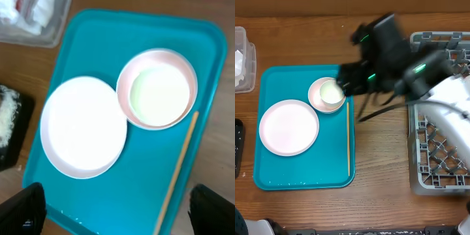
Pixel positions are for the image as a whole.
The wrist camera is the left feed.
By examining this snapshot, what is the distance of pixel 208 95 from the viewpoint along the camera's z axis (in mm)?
329

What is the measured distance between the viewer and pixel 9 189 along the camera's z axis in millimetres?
478

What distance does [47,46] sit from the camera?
470 millimetres

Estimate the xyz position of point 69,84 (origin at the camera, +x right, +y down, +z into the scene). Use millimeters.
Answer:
(-95, -65, 419)

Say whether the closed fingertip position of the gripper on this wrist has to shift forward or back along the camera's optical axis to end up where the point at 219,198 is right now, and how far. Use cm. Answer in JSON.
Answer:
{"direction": "back", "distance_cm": 1.9}

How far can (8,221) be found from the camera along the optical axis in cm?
6.5

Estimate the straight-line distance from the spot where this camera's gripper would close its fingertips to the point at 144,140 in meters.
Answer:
0.28

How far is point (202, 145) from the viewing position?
33.2cm

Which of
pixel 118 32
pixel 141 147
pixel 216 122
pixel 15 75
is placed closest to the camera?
pixel 216 122

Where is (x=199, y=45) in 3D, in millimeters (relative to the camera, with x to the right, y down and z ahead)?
(132, -116, 340)

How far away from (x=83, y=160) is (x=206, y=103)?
0.24m

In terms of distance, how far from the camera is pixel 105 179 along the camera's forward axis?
1.280 feet

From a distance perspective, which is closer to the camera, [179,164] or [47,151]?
[179,164]

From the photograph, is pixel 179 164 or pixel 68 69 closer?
pixel 179 164

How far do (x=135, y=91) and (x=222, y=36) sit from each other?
0.520ft

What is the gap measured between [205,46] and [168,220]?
0.28 metres

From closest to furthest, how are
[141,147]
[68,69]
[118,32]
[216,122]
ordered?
[216,122]
[141,147]
[118,32]
[68,69]

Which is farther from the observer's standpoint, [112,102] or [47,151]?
[47,151]

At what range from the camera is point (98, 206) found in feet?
1.28

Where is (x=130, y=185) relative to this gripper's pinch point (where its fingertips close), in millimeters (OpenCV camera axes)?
(23, 85, 275)

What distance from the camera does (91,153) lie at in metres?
0.40

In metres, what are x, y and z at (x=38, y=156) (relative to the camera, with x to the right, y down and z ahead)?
(-0.171, 0.085, 0.454)

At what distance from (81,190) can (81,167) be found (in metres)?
0.04

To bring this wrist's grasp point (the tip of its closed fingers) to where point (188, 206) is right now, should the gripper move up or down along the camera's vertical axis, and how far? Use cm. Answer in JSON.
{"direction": "down", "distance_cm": 10.6}

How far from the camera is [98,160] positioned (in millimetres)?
395

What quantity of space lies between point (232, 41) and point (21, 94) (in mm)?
422

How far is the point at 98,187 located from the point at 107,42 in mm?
278
